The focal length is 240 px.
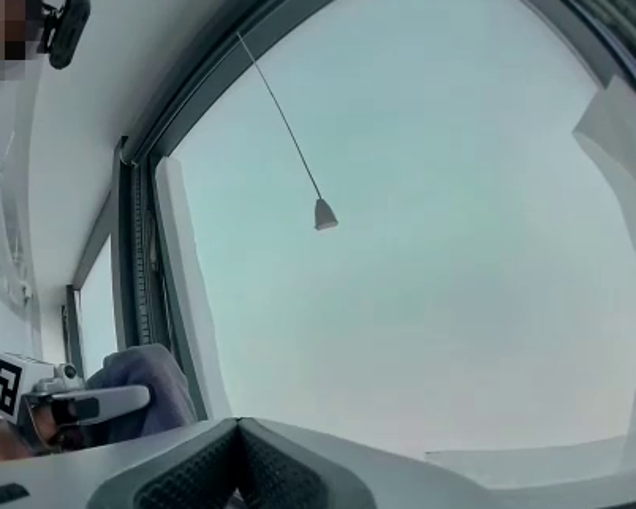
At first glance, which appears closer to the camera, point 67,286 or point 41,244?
point 41,244

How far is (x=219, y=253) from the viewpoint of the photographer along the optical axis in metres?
0.45

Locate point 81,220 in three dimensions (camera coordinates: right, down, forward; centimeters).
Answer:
(-101.1, -21.7, 74.5)

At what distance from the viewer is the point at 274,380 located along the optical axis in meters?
0.36

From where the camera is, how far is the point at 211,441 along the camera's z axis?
0.06m

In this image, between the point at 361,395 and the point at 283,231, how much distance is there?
0.888 ft

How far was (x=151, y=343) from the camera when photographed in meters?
0.38

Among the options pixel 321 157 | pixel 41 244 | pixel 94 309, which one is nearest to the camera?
pixel 321 157

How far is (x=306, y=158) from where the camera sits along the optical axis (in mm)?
378

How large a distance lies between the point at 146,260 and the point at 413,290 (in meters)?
0.51

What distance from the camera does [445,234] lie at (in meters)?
0.28

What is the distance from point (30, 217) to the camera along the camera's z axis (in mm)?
556

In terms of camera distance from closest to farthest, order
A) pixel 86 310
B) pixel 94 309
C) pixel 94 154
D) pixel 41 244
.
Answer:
pixel 94 154 < pixel 41 244 < pixel 94 309 < pixel 86 310

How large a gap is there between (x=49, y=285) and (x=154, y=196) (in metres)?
1.79

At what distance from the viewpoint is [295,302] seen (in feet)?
1.20

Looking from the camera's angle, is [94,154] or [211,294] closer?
[211,294]

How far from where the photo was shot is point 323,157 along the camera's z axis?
365mm

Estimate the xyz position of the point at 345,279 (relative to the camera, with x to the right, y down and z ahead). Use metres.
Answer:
(0.038, 0.033, 0.334)

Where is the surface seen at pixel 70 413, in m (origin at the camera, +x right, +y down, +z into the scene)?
(-0.218, 0.137, 0.108)

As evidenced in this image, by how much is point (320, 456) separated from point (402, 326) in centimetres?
25.2

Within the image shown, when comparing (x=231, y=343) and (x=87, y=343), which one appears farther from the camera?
(x=87, y=343)

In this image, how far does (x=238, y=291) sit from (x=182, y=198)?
286 mm

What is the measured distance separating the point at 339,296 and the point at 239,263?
0.655 ft
